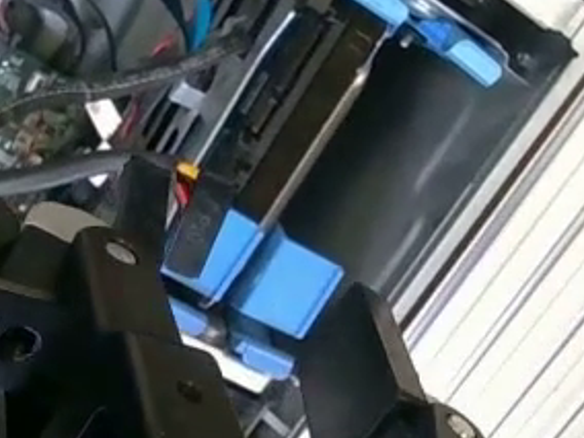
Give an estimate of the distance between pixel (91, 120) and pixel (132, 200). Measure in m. 0.186 m
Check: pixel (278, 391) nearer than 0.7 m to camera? yes
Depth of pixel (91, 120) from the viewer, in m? 0.312 m
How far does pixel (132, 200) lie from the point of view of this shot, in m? 0.137 m
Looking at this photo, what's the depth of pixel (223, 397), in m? 0.091 m
